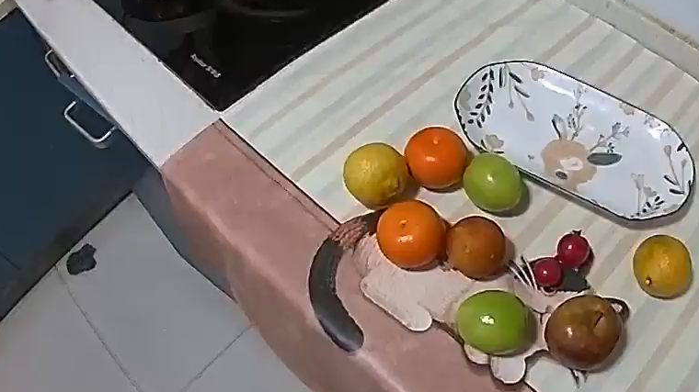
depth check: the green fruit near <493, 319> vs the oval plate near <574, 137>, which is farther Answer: oval plate
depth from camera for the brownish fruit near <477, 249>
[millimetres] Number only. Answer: 499
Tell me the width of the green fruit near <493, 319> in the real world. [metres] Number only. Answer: 0.064
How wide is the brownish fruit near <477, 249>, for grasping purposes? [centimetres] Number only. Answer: 5.6
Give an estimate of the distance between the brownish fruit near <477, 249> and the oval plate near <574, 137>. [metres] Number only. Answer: 0.205
